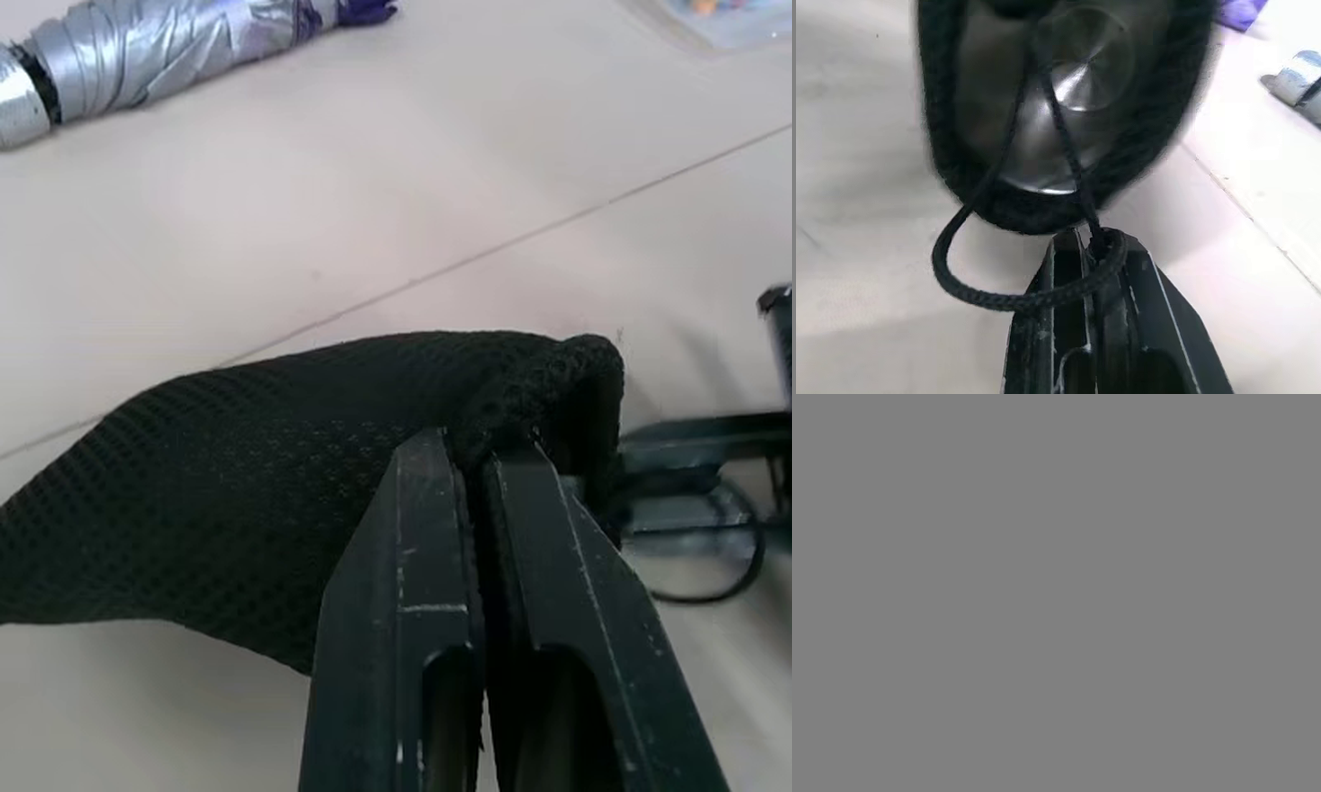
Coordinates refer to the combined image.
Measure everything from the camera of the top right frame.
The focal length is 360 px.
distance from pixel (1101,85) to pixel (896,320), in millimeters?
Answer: 81
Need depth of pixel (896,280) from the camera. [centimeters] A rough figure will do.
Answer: 10
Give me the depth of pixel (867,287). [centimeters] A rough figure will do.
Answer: 9
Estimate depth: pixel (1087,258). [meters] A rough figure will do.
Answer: 0.08
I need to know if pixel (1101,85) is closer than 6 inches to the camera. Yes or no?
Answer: Yes.
